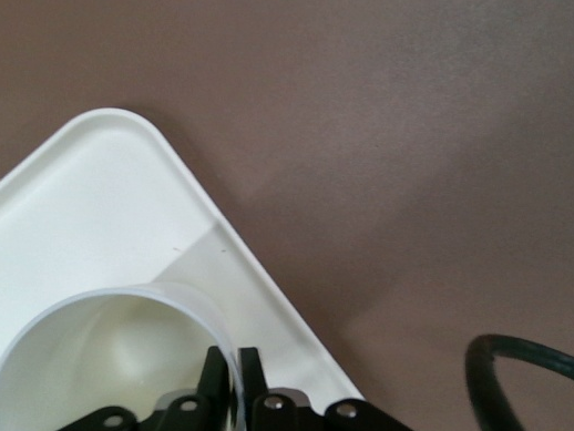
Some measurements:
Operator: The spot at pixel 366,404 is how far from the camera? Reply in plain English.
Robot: From the viewpoint of this photo, the spot at pixel 366,404 is 115 millimetres away.
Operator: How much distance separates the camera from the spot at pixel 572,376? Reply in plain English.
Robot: The range from the camera to the spot at pixel 572,376 is 205 millimetres.
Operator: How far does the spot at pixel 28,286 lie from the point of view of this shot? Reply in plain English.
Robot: The estimated depth of the spot at pixel 28,286 from the camera is 214 millimetres.
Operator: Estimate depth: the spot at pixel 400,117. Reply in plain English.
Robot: Measured from the camera, the spot at pixel 400,117 is 208 millimetres away.
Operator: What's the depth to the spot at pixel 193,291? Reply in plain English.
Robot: The z-distance from the camera to the spot at pixel 193,291 is 201 millimetres.
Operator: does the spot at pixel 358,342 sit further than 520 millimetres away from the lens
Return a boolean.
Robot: False
